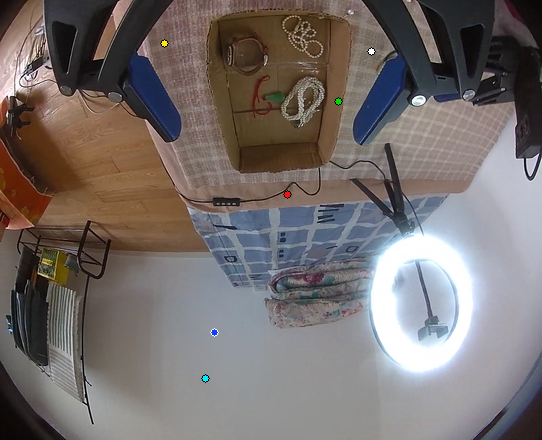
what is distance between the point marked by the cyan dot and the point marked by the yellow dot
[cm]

171.1cm

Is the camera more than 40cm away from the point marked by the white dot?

No

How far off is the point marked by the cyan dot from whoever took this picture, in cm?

103.9cm

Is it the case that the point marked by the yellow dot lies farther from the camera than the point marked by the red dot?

No

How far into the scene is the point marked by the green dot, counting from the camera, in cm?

26.4cm

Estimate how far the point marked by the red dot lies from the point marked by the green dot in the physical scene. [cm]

29.6cm

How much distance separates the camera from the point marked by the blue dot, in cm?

126.3cm

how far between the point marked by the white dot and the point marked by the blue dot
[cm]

164.8cm

